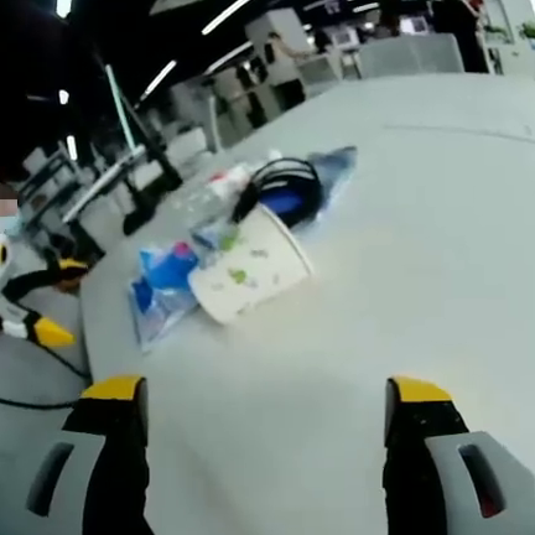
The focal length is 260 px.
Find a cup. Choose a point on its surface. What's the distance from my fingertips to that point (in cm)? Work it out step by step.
Where the fingertips would meet: pixel (282, 368), depth ≈ 12.8 cm
Cup: pixel (260, 263), depth ≈ 17.9 cm
Forward = object depth - fingertip depth = 17.9 - 12.8 = 5.1 cm
Right of the fingertips ≈ -1.1 cm
Down from the fingertips ≈ -5.4 cm
Straight-line distance = sqrt(forward^2 + right^2 + down^2) = sqrt(5.1^2 + (-1.1)^2 + (-5.4)^2) = 7.5 cm
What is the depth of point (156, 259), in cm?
32.8
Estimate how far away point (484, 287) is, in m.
0.130
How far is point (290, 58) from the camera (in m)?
2.509
